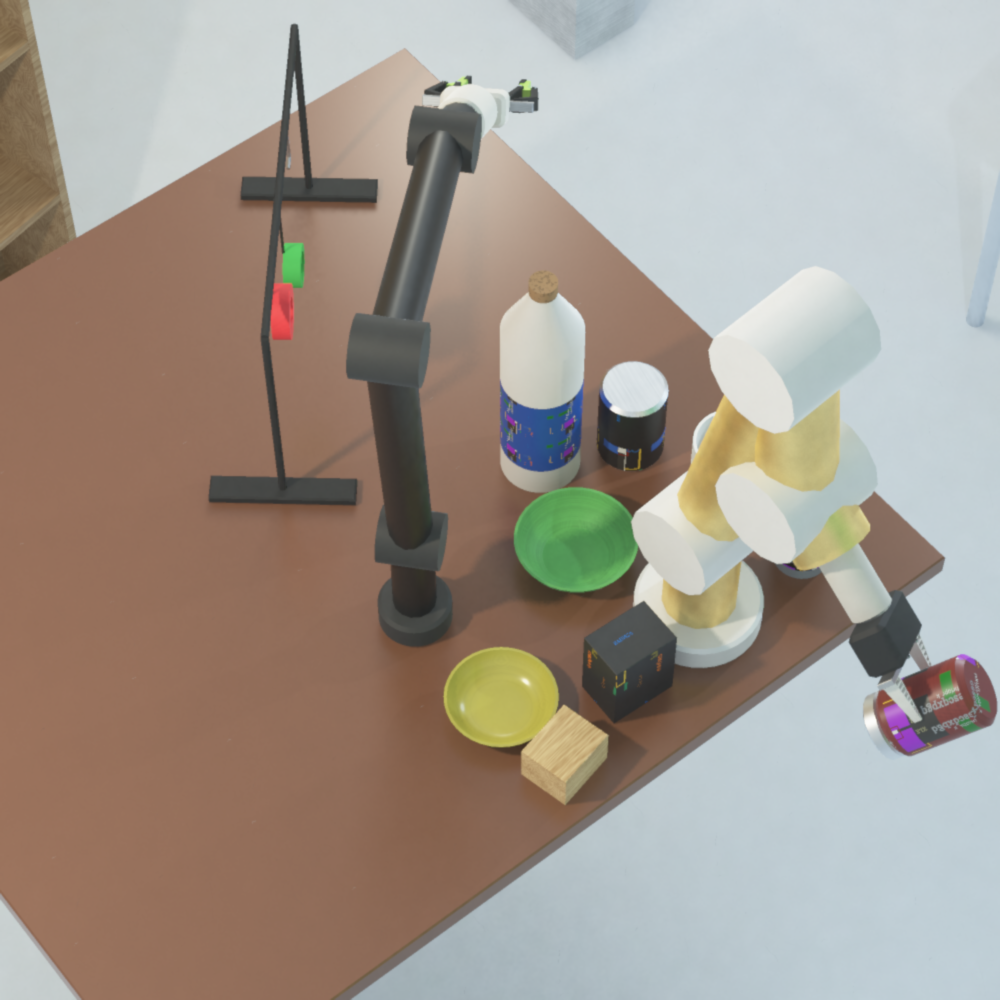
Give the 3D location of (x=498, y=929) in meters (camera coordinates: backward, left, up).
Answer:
(-3.613, 0.002, -0.569)

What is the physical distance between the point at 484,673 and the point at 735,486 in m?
0.43

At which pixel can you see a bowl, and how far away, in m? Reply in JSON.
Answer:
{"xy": [500, 696], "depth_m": 2.823}

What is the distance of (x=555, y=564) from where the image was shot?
9.562 ft

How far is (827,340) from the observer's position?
7.748 ft

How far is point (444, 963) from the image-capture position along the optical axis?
141.17 inches

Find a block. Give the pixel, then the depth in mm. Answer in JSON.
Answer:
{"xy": [564, 754], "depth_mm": 2734}

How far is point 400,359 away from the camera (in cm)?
238.9

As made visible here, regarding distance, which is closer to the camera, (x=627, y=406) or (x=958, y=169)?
(x=627, y=406)

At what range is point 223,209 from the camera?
319.8 centimetres

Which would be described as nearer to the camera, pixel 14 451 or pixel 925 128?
pixel 14 451

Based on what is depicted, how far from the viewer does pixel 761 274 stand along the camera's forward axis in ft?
13.90

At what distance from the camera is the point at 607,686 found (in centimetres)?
276.7

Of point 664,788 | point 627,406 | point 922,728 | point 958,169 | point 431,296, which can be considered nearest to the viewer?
point 922,728

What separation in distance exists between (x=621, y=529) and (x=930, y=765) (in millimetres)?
1007

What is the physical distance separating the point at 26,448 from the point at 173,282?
276mm

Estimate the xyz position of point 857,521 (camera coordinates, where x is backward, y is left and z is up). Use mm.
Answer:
(-2546, -334, -20)

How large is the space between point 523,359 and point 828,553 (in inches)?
16.56

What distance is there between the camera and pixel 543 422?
112.73 inches
